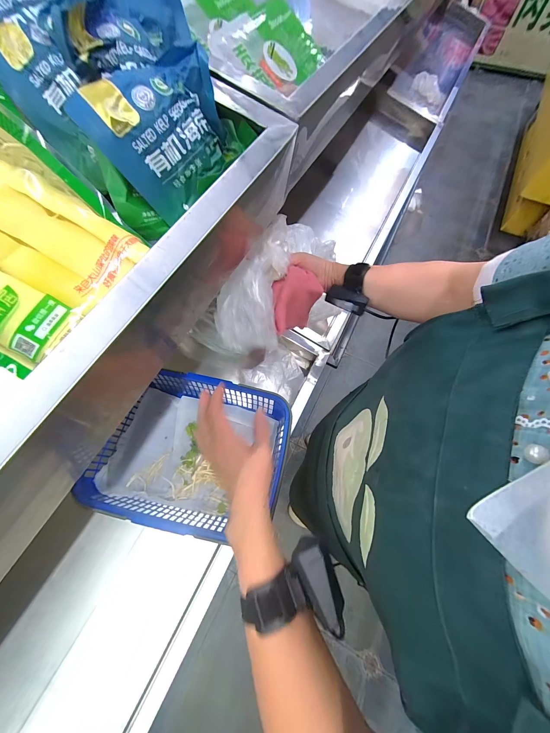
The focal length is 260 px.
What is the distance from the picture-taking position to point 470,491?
0.142 meters

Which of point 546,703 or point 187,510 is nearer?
point 546,703

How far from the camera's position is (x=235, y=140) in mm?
275

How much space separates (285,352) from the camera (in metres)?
0.693

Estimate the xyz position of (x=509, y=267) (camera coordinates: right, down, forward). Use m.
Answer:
(0.234, -0.099, 0.260)

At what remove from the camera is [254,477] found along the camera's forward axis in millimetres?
294

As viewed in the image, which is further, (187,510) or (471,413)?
(187,510)

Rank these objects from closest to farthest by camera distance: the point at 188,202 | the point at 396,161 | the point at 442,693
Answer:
1. the point at 442,693
2. the point at 188,202
3. the point at 396,161

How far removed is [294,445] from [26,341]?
128.2 centimetres

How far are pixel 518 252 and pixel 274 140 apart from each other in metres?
0.272

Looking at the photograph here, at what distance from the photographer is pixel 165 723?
39.97 inches

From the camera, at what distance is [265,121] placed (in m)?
0.277

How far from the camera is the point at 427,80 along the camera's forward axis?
119.4 cm

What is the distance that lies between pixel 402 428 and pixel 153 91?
34.0 centimetres

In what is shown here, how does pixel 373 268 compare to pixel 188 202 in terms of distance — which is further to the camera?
pixel 373 268

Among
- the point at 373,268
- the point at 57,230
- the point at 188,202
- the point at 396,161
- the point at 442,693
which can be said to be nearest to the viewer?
the point at 442,693

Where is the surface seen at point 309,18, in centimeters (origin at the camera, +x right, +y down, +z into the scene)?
(7.6, -77.3, 57.8)

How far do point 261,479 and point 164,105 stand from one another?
1.195 feet

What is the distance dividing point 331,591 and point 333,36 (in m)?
0.991

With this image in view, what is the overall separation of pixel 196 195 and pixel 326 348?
478mm

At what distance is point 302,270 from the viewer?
1.560ft

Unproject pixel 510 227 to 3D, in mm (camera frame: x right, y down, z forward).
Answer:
(1683, -992, 1859)

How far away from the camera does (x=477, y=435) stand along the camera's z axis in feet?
0.508
